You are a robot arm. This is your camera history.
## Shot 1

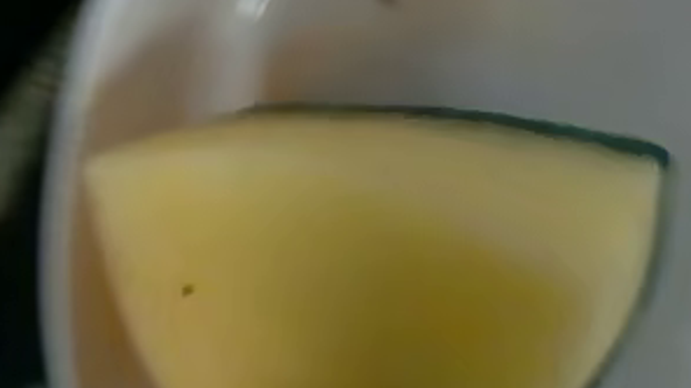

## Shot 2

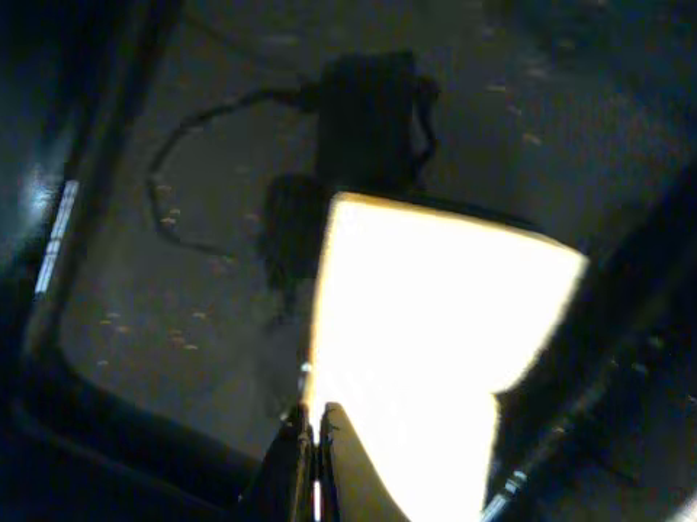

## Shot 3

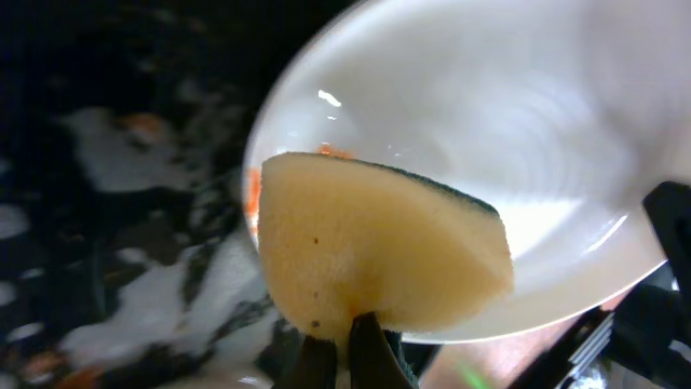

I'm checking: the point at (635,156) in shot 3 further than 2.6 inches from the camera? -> Yes.
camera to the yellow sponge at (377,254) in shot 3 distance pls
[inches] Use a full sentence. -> In camera coordinates, the yellow sponge at (377,254) in shot 3 has a depth of 3.0 inches.
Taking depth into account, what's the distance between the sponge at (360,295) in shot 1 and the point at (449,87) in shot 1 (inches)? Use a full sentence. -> The distance of the sponge at (360,295) in shot 1 from the point at (449,87) in shot 1 is about 1.4 inches.
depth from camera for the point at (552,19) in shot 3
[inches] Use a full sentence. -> The point at (552,19) in shot 3 lies at roughly 4.7 inches from the camera.
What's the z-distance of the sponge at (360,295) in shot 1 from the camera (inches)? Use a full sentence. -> The scene depth at the sponge at (360,295) in shot 1 is 3.4 inches.
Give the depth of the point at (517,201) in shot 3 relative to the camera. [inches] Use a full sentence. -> The point at (517,201) in shot 3 is at a depth of 6.5 inches.
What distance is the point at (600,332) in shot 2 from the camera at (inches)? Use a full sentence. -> Along the camera's viewing axis, the point at (600,332) in shot 2 is 5.9 inches out.
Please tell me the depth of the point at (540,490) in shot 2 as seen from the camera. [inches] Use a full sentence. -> The photo places the point at (540,490) in shot 2 at a depth of 6.1 inches.
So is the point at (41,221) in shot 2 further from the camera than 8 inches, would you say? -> No.
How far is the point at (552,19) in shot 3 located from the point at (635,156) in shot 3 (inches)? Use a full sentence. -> The direct distance between the point at (552,19) in shot 3 and the point at (635,156) in shot 3 works out to 3.0 inches.
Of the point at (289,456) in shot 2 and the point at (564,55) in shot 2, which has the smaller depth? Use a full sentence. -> For the point at (289,456) in shot 2 versus the point at (564,55) in shot 2, closer to the camera is the point at (289,456) in shot 2.
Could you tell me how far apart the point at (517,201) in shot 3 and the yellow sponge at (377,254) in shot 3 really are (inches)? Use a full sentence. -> Taking depth into account, the point at (517,201) in shot 3 and the yellow sponge at (377,254) in shot 3 are 4.6 inches apart.
